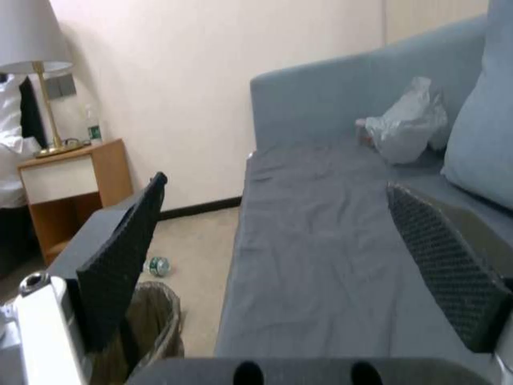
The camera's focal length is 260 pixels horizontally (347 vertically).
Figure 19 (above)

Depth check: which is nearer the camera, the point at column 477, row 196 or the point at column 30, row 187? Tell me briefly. The point at column 477, row 196, I think.
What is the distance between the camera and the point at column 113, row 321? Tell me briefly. Roughly 0.083 meters from the viewpoint.
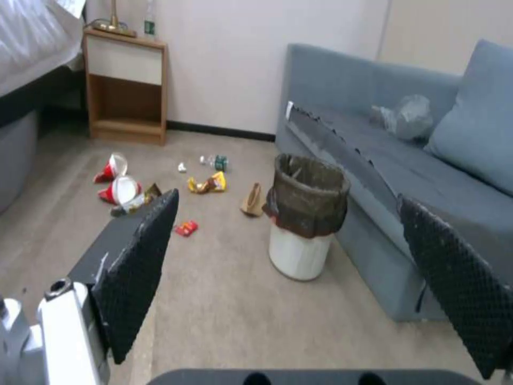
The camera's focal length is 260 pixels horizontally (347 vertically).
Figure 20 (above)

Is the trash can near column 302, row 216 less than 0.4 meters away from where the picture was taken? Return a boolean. False
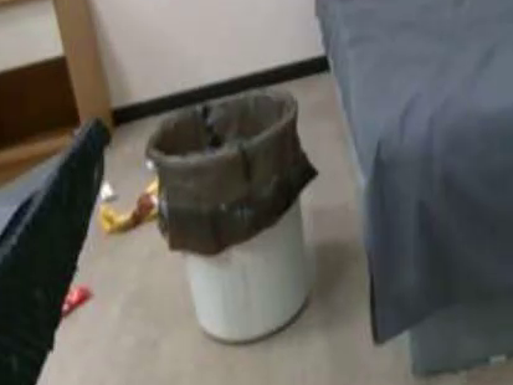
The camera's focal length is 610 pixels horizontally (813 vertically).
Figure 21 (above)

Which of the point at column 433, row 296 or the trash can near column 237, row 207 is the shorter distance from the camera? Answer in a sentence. The point at column 433, row 296 is closer to the camera.
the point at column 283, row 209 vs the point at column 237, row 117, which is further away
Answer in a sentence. The more distant is the point at column 237, row 117.
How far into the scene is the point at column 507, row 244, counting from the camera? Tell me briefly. 0.705 meters, roughly.
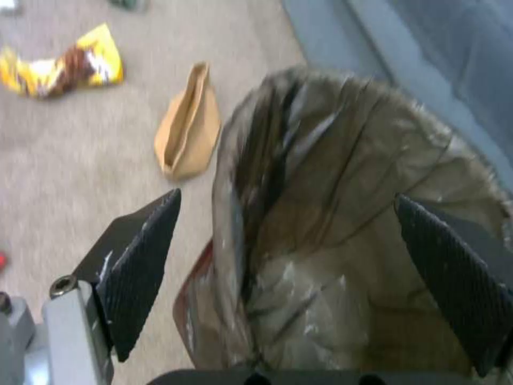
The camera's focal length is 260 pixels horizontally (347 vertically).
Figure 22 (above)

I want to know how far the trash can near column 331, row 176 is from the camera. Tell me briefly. 0.286 meters.
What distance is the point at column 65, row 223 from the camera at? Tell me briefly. Maybe 0.358 meters.
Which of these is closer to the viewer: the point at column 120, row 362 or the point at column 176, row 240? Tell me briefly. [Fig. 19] The point at column 120, row 362, it seems.
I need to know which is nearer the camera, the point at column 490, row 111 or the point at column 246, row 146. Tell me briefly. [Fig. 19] The point at column 490, row 111.
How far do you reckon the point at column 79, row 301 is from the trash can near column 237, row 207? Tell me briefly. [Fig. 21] About 0.485 meters.
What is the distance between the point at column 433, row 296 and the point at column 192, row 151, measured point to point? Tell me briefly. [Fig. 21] Approximately 0.521 meters.
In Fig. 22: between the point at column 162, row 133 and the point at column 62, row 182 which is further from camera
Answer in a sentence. That's the point at column 162, row 133.
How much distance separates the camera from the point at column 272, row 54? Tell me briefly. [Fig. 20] 1.823 meters or so.
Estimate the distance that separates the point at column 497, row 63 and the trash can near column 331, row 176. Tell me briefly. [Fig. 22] Around 0.207 meters.
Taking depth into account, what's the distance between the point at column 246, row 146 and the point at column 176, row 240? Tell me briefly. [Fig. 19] 0.559 meters
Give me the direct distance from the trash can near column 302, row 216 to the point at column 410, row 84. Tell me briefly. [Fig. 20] Roughly 1.187 meters in a straight line.
